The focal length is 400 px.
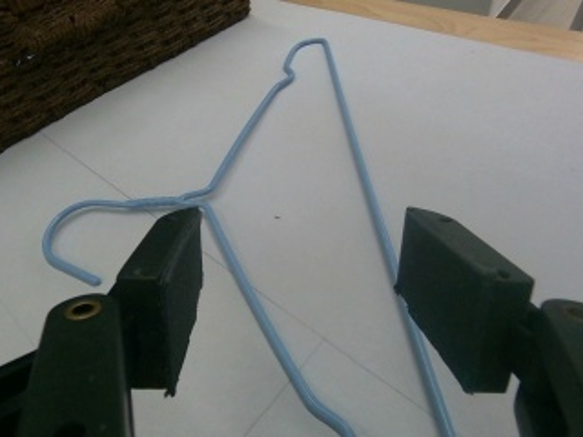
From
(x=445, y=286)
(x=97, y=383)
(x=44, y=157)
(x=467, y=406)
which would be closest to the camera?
(x=97, y=383)

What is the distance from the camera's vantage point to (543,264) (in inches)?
7.89

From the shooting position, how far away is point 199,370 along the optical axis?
6.90 inches

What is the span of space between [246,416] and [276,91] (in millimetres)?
241

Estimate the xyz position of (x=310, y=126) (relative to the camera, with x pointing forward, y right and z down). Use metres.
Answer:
(0.288, 0.013, -0.066)

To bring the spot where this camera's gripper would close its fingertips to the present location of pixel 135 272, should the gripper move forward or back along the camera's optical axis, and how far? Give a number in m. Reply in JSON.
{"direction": "back", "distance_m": 0.041}

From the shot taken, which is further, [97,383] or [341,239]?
[341,239]

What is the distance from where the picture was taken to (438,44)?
1.150ft

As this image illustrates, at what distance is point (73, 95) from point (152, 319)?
31.8cm

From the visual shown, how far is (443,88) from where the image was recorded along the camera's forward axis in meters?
0.31

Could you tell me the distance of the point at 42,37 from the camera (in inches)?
11.01

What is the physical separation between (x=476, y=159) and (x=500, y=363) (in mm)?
205

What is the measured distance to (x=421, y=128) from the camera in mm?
277

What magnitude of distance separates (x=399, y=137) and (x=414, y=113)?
3.0 cm

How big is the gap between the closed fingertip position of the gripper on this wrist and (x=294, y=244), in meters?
0.11

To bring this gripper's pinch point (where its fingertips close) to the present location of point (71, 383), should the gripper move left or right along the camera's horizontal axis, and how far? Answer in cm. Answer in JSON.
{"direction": "left", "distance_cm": 3.1}

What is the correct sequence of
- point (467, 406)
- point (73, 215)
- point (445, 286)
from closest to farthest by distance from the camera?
point (445, 286), point (467, 406), point (73, 215)

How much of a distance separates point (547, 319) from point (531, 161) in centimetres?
21.6

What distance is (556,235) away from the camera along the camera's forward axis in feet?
0.69

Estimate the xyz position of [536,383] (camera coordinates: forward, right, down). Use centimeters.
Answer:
(6.6, 3.9, 2.7)

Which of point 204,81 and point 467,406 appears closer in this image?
point 467,406

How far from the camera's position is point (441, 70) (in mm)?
324

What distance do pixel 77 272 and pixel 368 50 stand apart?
0.970 ft

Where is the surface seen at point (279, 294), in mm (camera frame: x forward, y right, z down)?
(199, -6, 38)

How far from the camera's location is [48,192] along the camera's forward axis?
261 mm

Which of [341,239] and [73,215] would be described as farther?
[73,215]

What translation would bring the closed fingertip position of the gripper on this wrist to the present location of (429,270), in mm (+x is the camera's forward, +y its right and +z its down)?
(-23, 29, 5)
